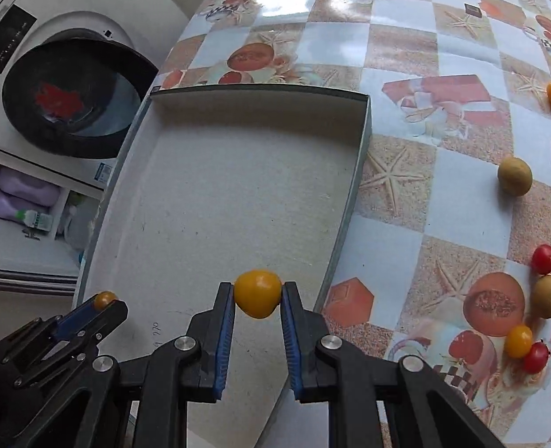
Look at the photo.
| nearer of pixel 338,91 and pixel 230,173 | pixel 338,91 |
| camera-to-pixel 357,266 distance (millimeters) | 168 |
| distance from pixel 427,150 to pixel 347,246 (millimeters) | 90 |
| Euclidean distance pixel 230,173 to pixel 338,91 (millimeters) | 104 |
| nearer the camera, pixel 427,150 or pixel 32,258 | pixel 427,150 |
